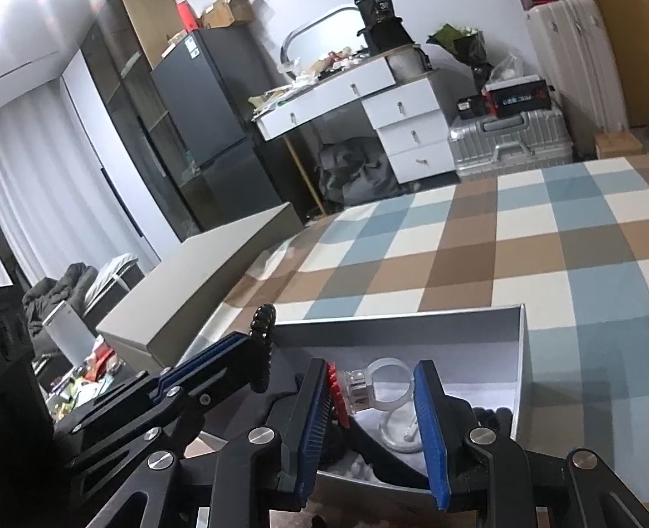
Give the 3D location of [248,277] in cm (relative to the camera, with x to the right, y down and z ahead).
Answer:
(-11.5, 2.0, 50.6)

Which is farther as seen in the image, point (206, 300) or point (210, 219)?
point (210, 219)

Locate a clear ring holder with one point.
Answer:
[389, 378]

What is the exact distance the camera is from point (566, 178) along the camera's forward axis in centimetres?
34.1

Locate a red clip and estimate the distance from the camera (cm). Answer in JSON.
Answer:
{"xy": [336, 395], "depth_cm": 11.3}

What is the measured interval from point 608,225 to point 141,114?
9.133 feet

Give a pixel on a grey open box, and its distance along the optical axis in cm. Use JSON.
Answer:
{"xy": [521, 368], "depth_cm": 11.7}

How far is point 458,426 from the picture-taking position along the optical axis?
79 millimetres

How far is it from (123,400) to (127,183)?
3.057 m

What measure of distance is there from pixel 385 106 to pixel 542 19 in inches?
32.18

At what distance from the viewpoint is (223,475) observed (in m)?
0.064

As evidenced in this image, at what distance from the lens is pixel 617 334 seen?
0.155m

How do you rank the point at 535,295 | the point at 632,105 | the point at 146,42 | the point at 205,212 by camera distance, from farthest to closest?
the point at 205,212
the point at 146,42
the point at 632,105
the point at 535,295

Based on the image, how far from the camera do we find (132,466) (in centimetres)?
9.3

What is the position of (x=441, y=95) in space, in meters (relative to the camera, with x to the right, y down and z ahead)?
(0.522, -0.803, 1.408)

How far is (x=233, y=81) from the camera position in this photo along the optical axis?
1.780m

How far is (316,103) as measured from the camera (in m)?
1.576

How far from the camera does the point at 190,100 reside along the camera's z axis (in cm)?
180.8

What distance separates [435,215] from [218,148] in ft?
6.058

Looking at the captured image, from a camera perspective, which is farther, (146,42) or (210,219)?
(210,219)
